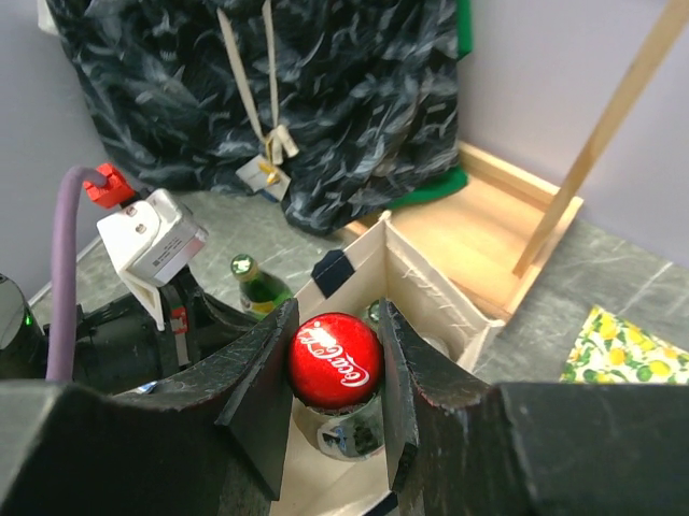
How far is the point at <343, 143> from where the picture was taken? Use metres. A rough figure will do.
0.63 m
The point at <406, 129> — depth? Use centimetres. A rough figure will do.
57 cm
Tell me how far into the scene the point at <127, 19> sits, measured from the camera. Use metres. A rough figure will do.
0.44 m
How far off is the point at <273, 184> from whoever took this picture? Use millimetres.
647 mm
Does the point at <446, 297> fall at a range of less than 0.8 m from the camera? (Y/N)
Y
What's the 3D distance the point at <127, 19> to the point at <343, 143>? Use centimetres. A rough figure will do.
31 cm
